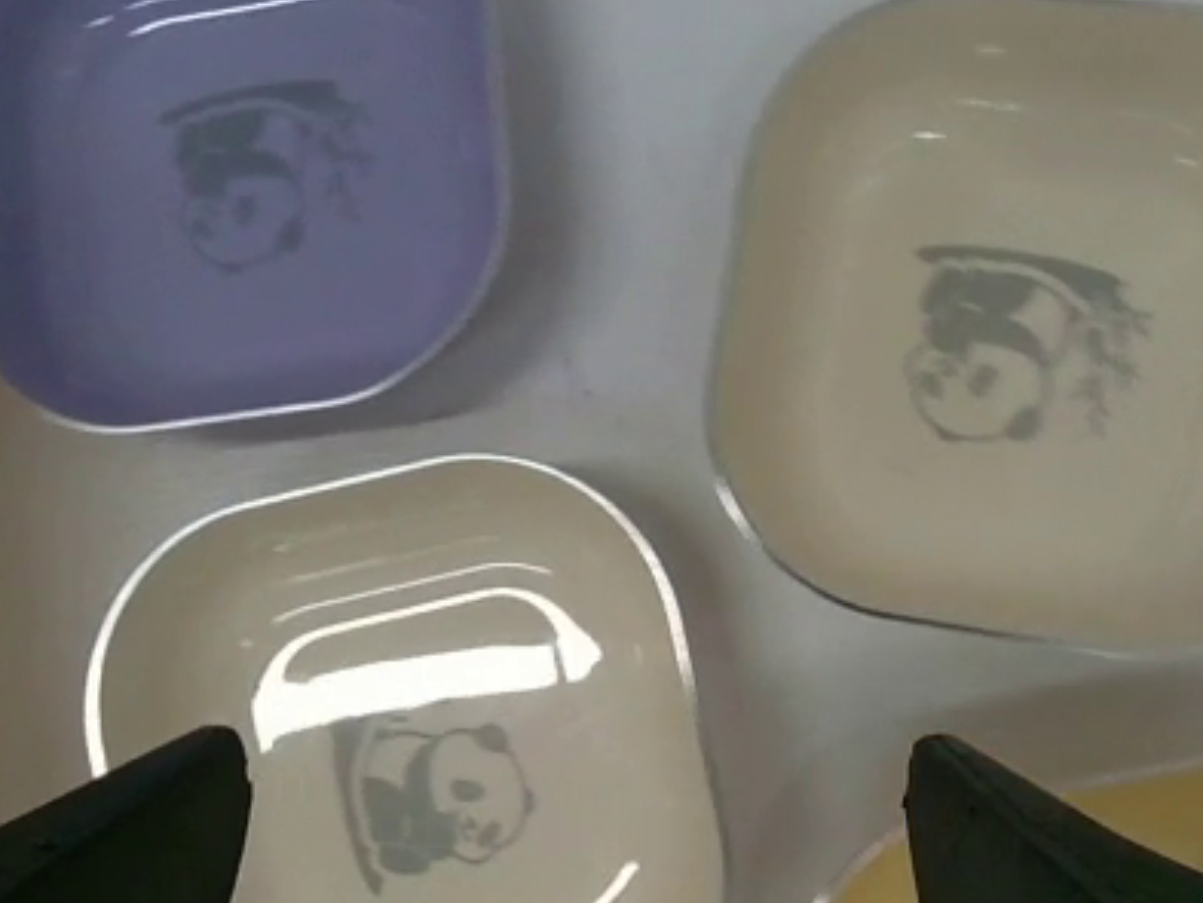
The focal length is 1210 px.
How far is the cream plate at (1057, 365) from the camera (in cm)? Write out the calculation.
True size: about 14.5 cm
Edges: (1030, 634), (1088, 0)
Apparent size = sqrt((1088 - 1030)^2 + (634 - 0)^2) = 637 px
Depth = focal length * true size / apparent size = 1210 * 14.5 / 637 = 27.5 cm
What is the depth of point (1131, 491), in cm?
28.9
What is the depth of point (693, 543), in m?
0.30
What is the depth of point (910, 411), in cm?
29.6
